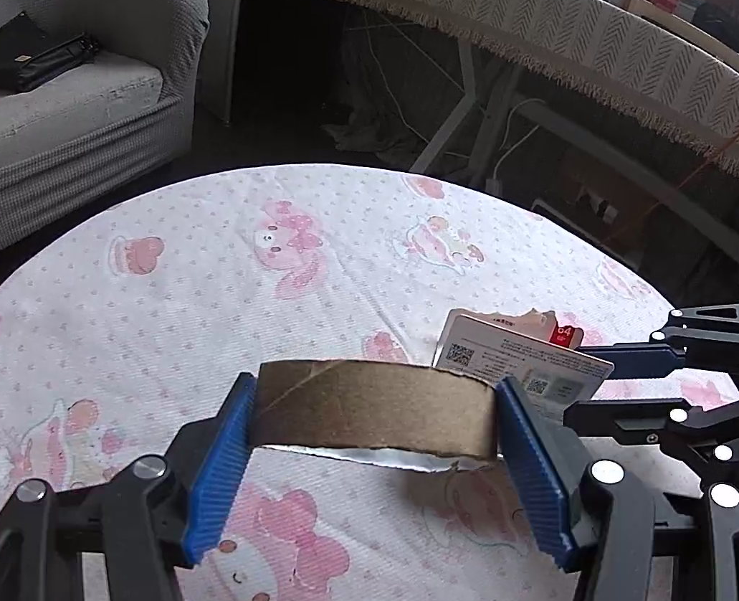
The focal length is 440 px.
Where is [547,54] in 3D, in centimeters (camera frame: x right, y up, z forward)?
(33.1, 45.0, 67.4)

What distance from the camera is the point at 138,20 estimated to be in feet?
2.537

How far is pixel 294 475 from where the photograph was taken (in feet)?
0.539

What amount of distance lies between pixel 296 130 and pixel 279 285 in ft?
4.645

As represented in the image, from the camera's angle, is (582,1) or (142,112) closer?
(582,1)

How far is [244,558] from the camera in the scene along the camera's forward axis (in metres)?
0.136

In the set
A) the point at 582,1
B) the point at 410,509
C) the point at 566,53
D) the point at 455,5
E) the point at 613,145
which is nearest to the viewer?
the point at 410,509

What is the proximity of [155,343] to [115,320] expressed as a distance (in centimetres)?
2.6

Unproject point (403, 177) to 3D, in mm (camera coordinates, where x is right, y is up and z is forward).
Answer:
(27, 97, 339)

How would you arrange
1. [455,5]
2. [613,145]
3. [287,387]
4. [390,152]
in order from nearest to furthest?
[287,387] < [455,5] < [613,145] < [390,152]

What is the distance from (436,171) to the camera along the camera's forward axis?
1180 mm

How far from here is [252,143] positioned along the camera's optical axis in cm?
137.9

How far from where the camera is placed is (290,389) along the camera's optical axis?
0.103m

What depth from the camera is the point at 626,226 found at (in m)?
1.018

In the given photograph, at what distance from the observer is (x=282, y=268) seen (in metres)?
0.242

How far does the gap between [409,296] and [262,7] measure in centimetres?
136.8

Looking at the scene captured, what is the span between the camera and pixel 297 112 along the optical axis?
5.187 ft

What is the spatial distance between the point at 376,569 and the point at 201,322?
13.7cm

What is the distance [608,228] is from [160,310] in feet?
3.766

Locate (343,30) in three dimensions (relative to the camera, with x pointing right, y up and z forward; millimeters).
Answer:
(-102, 1021, 1448)

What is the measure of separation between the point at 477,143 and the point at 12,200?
3.788ft

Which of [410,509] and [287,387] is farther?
[410,509]

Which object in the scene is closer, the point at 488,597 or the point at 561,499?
the point at 561,499
